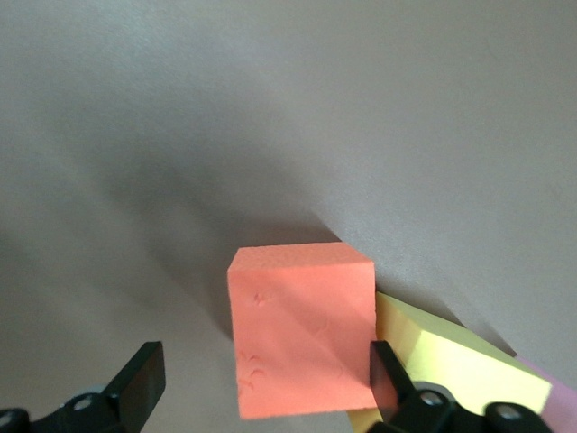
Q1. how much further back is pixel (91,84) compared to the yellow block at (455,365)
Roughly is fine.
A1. 5 centimetres

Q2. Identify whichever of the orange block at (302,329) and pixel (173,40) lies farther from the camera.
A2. Pixel (173,40)

